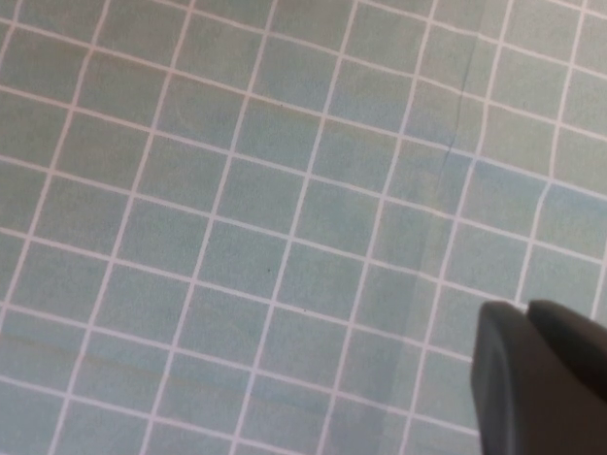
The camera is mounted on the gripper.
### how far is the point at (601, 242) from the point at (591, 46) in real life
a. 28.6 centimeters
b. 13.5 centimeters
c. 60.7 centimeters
b.

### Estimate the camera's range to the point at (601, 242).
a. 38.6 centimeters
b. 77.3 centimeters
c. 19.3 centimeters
a.

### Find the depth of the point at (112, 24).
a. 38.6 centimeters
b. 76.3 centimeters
a.

